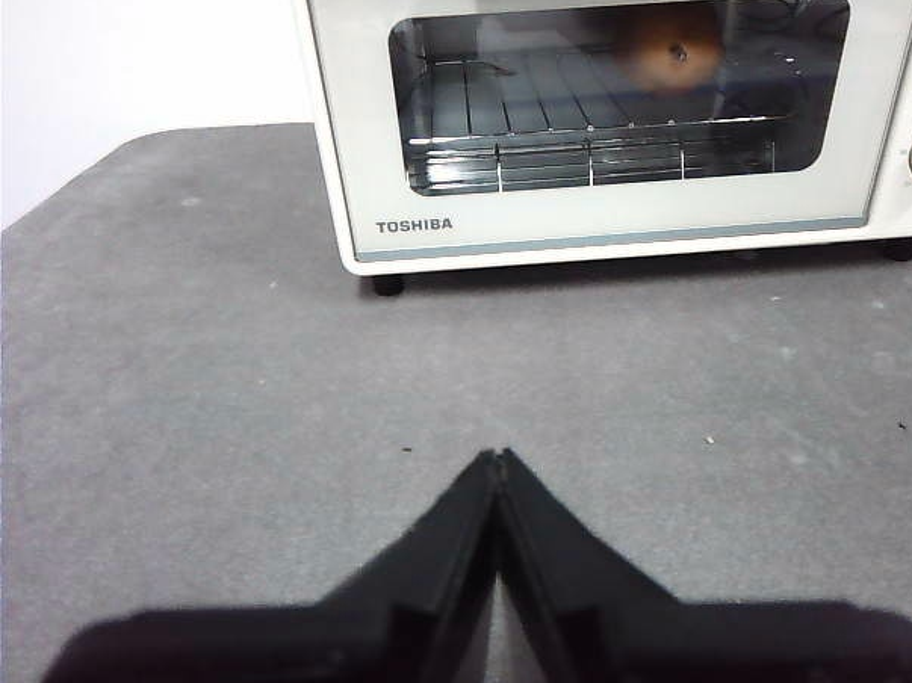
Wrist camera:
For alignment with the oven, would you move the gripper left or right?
Right
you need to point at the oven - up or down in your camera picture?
Up
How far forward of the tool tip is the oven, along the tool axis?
26.9 centimeters
